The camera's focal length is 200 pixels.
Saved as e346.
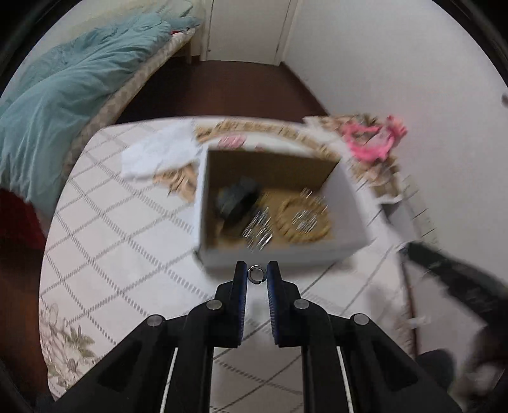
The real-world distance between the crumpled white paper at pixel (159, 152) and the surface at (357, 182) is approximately 34.4 centimeters.
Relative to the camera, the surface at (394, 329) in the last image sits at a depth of 19.4 centimeters.
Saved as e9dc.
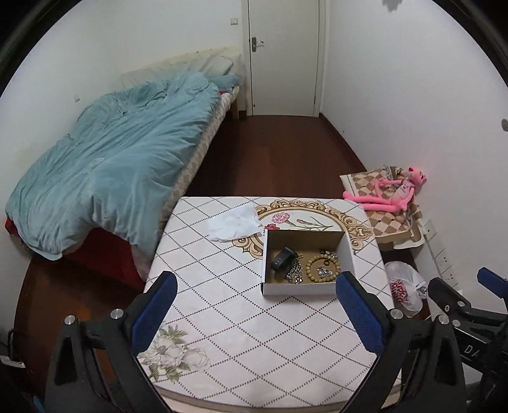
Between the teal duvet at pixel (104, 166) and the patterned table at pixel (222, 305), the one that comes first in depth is the patterned table.
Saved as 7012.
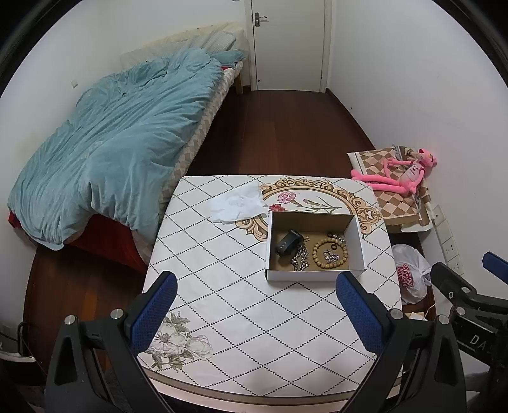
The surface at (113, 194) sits 36.3 centimeters from the camera.
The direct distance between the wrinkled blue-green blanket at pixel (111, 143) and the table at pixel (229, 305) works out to 50.7 centimeters.
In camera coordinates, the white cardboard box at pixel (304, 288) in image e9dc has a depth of 32.8 centimeters.
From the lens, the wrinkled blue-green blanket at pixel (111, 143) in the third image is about 40.1 centimeters away.
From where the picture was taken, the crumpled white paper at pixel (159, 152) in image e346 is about 26.6 centimeters away.
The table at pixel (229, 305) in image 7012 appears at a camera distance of 33.8 centimeters.
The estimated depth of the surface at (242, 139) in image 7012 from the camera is 138.0 centimeters.
